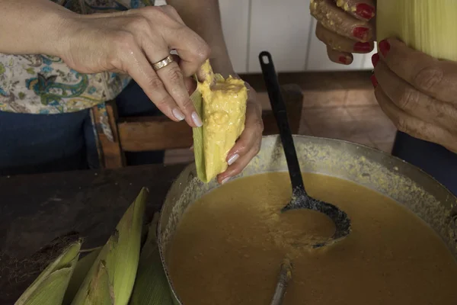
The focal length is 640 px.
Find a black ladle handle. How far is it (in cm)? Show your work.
Location: (282, 120)
Opposite edges: (263, 51), (305, 193)
Apparent span = √((305 − 263)² + (193 − 51)²) = 148 px
Actual span ≈ 21.9 cm
Distance from the camera = focal length × actual span / apparent span = 640 × 21.9 / 148 = 94.7 cm
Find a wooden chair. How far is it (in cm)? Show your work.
Location: (180, 130)
Opposite edges: (100, 142), (301, 107)
Apparent span = √((301 − 100)² + (142 − 107)²) = 204 px
Actual span ≈ 35.6 cm
Distance from the camera = focal length × actual span / apparent span = 640 × 35.6 / 204 = 111.7 cm
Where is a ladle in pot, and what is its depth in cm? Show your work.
Location: (292, 159)
Opposite edges: (259, 54), (330, 242)
Apparent span = √((330 − 259)² + (242 − 54)²) = 201 px
Actual span ≈ 28.8 cm
Distance from the camera = focal length × actual span / apparent span = 640 × 28.8 / 201 = 91.7 cm
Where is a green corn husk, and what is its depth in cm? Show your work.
Location: (199, 138)
Opposite edges: (196, 89), (202, 181)
Apparent span = √((202 − 196)² + (181 − 89)²) = 92 px
Actual span ≈ 12.1 cm
Distance from the camera = focal length × actual span / apparent span = 640 × 12.1 / 92 = 84.2 cm
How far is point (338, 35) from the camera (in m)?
0.98
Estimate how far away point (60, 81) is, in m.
1.08
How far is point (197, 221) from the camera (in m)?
0.89
